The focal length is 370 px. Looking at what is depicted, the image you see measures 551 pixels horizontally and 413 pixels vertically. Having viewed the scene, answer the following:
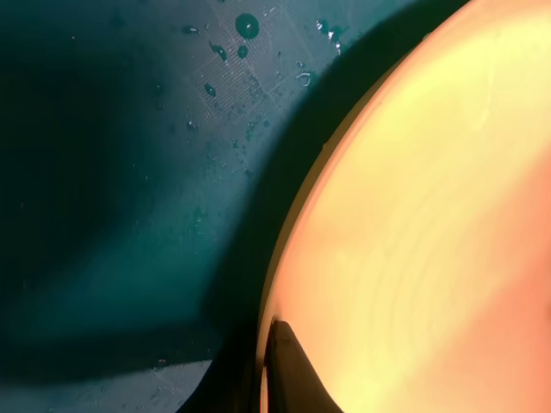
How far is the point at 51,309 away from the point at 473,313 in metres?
0.121

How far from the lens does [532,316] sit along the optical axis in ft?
0.438

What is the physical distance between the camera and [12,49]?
2.50 inches

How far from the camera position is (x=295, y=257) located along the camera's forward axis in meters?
0.092

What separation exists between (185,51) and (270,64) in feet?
0.060

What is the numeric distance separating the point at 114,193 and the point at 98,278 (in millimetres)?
19

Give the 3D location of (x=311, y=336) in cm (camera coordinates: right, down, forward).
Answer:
(1.0, 3.5, 10.1)

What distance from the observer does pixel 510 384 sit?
5.49 inches

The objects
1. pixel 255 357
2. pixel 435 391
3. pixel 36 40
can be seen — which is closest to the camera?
pixel 36 40

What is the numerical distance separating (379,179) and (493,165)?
0.124ft

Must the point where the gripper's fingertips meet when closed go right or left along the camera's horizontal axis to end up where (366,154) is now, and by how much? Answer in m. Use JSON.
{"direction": "right", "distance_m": 0.027}

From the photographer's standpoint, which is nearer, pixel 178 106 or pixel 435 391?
pixel 178 106

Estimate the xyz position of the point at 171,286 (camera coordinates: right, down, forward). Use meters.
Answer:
(-0.024, 0.019, 0.086)

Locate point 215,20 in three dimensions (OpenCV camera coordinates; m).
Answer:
(-0.012, -0.037, 0.074)

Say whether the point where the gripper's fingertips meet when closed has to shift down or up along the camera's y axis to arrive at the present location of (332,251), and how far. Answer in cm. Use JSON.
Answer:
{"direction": "up", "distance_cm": 2.2}

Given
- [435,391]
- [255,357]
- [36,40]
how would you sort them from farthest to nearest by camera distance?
[435,391] > [255,357] > [36,40]

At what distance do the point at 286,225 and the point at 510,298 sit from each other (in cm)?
8.8

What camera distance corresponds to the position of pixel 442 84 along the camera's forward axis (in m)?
0.093

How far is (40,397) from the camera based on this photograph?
0.082 meters

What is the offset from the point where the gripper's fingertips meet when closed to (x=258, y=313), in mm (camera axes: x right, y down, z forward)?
(0, -6, 1)

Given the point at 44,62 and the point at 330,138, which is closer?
the point at 44,62

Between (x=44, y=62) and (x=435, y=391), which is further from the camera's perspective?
(x=435, y=391)

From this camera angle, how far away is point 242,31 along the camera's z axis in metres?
0.077

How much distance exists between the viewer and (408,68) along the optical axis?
0.290 ft

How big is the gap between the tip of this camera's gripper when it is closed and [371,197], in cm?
4.6

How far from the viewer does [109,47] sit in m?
0.069
